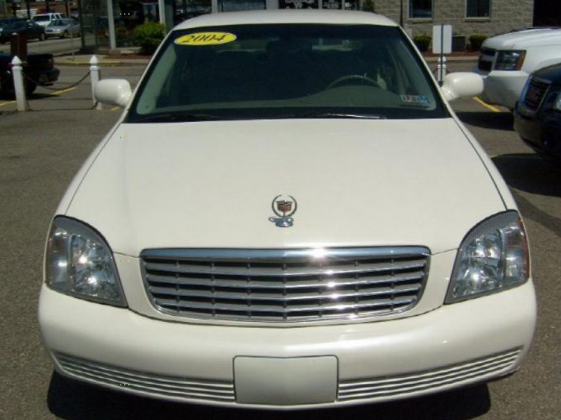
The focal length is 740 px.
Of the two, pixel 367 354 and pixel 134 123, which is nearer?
pixel 367 354

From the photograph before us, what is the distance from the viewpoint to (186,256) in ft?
8.73

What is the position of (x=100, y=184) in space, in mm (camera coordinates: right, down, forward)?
(-761, -106, 3147)

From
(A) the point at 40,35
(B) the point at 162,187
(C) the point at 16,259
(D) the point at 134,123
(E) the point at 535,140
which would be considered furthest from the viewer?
(A) the point at 40,35

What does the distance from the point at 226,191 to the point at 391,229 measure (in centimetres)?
69

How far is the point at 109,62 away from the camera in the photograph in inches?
1048

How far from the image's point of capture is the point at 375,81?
4260mm

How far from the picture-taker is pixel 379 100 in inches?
159

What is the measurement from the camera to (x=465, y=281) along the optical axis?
2764 millimetres

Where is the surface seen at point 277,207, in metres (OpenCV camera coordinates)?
(-0.01, -0.01, 2.82)

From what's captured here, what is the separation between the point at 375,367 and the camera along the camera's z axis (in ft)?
8.46

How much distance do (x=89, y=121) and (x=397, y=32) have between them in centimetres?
839

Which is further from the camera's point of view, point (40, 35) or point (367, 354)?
point (40, 35)

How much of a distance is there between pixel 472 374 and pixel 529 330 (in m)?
0.28

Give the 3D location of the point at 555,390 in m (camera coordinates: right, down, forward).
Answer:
(1.22, 0.80, 3.28)

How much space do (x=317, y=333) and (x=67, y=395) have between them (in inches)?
52.4

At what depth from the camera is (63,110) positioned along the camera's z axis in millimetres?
13477

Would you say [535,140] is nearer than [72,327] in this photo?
No

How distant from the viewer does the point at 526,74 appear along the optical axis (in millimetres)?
9956

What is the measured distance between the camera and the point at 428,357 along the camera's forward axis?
2.62 metres

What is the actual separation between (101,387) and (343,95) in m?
2.09

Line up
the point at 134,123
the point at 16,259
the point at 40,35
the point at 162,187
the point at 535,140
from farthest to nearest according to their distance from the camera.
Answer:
the point at 40,35 → the point at 535,140 → the point at 16,259 → the point at 134,123 → the point at 162,187

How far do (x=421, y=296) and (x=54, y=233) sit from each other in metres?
1.45
